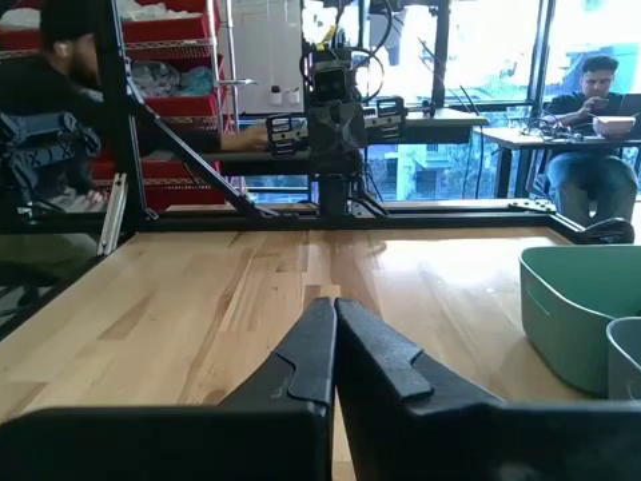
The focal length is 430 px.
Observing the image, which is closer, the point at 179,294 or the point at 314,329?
the point at 314,329

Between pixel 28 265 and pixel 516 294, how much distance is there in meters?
0.682

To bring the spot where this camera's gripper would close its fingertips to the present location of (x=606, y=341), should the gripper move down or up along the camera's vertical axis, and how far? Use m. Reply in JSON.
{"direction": "down", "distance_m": 0.055}

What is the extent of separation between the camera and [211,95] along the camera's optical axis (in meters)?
2.214

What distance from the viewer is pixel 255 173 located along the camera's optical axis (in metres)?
1.174

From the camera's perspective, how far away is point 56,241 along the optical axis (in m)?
0.734

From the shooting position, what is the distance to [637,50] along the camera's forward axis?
327.6 centimetres

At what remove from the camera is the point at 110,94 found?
2.230ft

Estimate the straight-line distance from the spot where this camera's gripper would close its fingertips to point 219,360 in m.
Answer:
0.325

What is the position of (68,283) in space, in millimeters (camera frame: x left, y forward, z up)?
(337, 560, -58)

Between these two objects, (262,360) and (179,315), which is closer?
(262,360)

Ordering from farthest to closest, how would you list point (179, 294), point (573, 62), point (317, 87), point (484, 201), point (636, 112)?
point (573, 62), point (636, 112), point (484, 201), point (317, 87), point (179, 294)

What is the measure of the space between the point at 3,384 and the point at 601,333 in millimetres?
491

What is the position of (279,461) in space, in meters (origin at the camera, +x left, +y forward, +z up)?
(0.003, 0.036, -0.019)

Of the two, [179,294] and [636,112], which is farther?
[636,112]

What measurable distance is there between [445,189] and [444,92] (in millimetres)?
1871

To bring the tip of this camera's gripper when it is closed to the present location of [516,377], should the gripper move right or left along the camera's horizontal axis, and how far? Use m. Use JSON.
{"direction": "right", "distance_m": 0.163}

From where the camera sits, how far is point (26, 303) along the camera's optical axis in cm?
52.0

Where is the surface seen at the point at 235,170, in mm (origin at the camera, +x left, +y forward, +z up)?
(233, 1177, 192)

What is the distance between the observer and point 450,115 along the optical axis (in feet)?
3.912

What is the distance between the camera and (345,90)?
0.581 metres

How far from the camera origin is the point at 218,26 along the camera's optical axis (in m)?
2.269

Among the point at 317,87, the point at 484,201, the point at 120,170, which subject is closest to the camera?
the point at 317,87

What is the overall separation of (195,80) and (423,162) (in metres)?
1.793

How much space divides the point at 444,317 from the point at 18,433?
477 millimetres

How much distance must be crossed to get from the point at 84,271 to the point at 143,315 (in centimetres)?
18.7

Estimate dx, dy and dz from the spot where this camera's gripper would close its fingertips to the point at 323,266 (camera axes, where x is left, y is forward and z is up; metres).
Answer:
(0.000, 0.504, -0.018)
